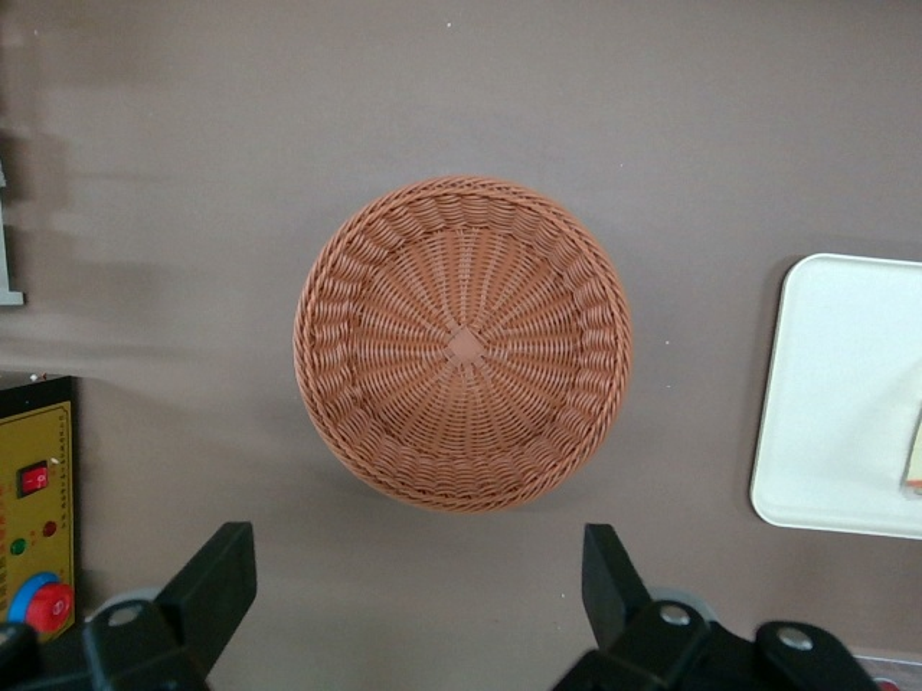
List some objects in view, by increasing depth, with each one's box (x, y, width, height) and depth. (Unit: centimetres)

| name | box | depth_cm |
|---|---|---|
| yellow control box | [0, 373, 76, 269] | 49.9 |
| brown wicker basket | [294, 177, 337, 335] | 52.6 |
| white plastic tray | [751, 255, 171, 283] | 53.6 |

